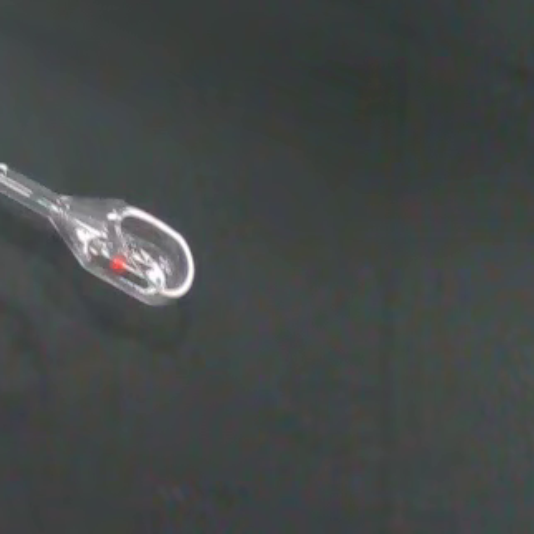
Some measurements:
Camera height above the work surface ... 39.2 cm.
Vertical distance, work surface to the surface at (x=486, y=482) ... 0.0 cm.
